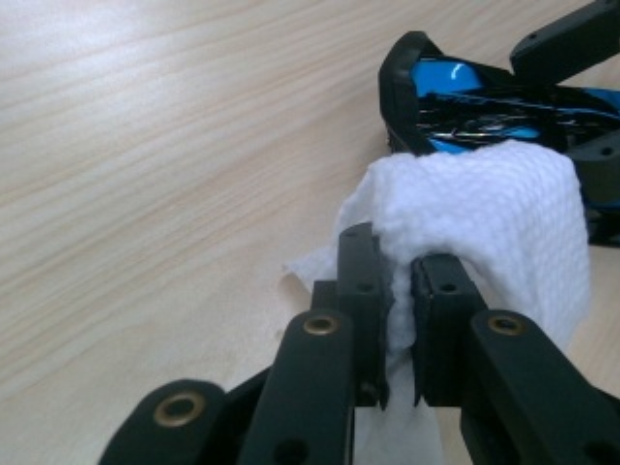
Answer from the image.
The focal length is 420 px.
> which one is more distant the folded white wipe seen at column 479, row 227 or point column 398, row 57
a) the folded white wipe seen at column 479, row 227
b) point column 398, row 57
b) point column 398, row 57
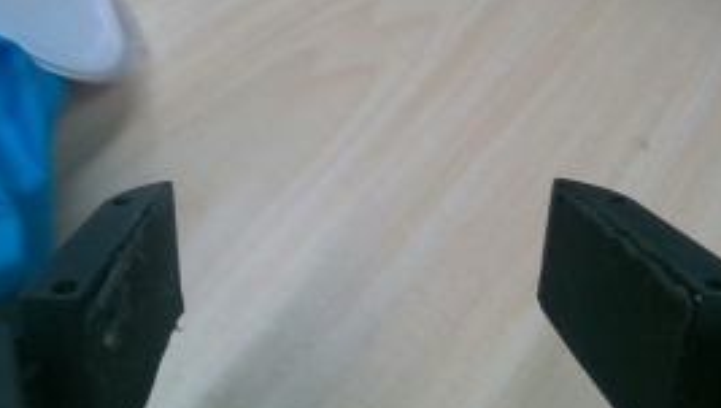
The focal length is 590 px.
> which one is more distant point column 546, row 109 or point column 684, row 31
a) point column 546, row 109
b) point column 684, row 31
b) point column 684, row 31
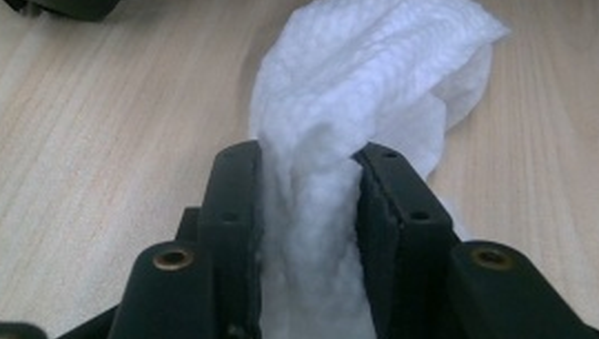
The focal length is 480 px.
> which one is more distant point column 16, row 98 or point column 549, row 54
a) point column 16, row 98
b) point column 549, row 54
b) point column 549, row 54
